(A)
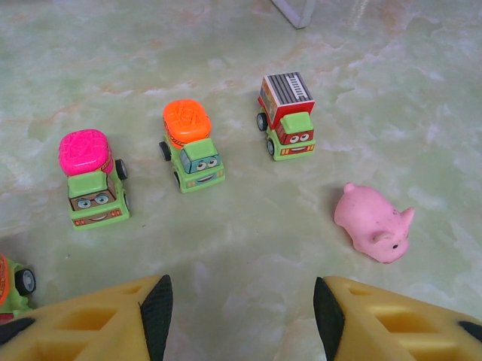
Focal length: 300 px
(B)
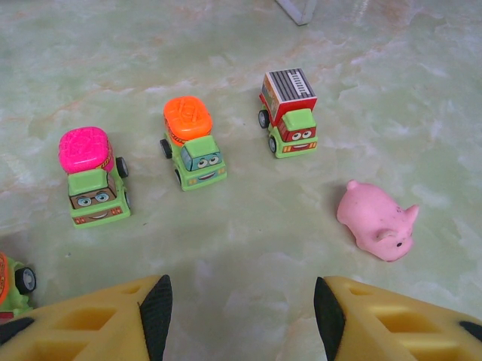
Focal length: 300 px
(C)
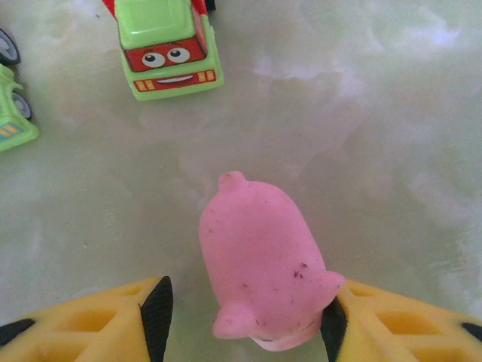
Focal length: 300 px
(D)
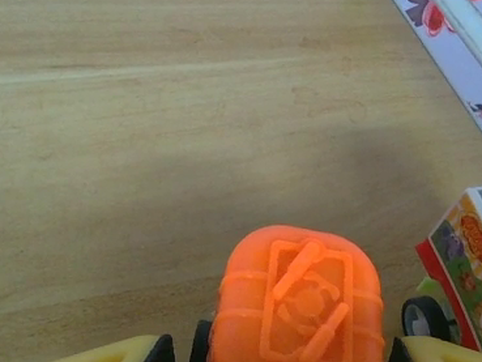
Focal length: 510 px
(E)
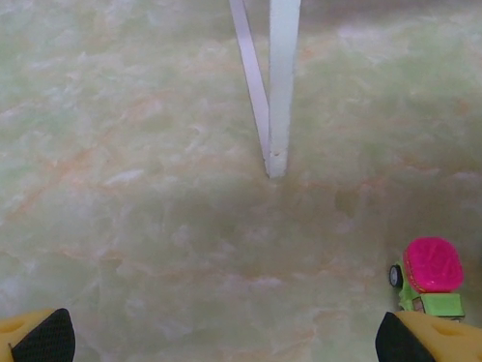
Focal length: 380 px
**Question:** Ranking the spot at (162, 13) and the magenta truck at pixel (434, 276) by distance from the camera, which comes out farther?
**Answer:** the spot at (162, 13)

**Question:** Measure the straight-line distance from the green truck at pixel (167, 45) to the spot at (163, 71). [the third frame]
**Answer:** around 1.0 centimetres

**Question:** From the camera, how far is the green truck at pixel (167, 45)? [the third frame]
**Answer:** around 7.9 centimetres

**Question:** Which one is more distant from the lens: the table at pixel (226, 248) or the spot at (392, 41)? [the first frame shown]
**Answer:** the spot at (392, 41)

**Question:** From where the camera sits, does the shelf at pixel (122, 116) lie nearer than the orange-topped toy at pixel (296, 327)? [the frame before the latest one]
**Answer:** nope

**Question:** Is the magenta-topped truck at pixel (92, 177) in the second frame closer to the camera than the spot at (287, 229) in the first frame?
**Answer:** yep

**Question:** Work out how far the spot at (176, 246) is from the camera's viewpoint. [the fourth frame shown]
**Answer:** around 11.9 centimetres

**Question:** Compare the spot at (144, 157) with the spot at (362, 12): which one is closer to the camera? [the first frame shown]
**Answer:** the spot at (144, 157)

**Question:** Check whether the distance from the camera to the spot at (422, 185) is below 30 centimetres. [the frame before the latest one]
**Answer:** yep

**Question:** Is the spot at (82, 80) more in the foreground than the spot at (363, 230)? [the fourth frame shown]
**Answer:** nope

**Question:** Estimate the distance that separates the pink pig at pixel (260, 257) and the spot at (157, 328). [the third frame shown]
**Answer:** around 3.7 centimetres

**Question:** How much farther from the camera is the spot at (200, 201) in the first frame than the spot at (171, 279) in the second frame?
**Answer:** 2.6 centimetres

